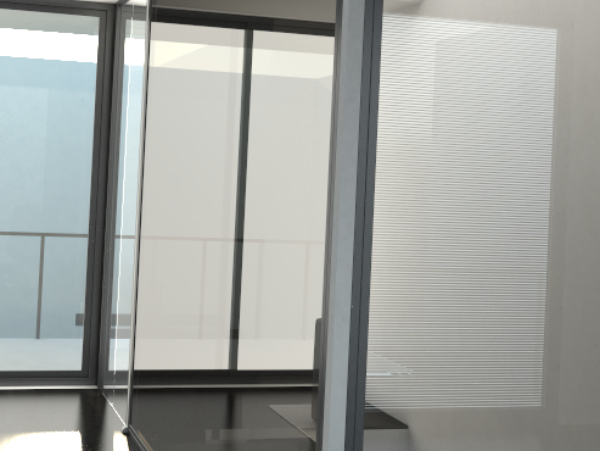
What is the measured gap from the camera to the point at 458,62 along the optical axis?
10.8 ft

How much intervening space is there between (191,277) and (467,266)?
1930mm

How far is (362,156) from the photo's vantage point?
3205mm

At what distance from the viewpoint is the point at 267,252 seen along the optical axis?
12.7ft

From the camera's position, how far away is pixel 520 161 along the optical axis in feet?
11.1

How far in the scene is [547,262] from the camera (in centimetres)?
343

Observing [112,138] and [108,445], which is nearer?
[108,445]

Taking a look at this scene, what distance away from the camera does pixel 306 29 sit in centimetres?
354

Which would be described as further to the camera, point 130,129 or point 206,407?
point 130,129

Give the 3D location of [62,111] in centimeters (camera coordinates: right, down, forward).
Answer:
(-167, -80, 749)

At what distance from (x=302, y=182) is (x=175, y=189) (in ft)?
6.40

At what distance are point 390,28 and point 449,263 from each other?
2.41 ft

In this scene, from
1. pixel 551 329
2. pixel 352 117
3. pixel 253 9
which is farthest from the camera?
pixel 253 9

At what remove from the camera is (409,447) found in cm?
331

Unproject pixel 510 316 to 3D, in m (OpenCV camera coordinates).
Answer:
(0.65, 0.28, 3.40)

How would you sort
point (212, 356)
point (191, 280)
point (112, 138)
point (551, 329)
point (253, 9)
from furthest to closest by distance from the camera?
point (112, 138) → point (191, 280) → point (212, 356) → point (253, 9) → point (551, 329)

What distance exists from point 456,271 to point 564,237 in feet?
1.26

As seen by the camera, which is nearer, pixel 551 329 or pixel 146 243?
pixel 551 329

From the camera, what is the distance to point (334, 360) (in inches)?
127

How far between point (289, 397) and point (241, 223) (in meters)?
0.86

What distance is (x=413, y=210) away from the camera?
10.7ft

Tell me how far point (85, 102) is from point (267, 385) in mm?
4209

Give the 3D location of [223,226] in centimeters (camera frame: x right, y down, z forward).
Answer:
(-32, 0, 447)
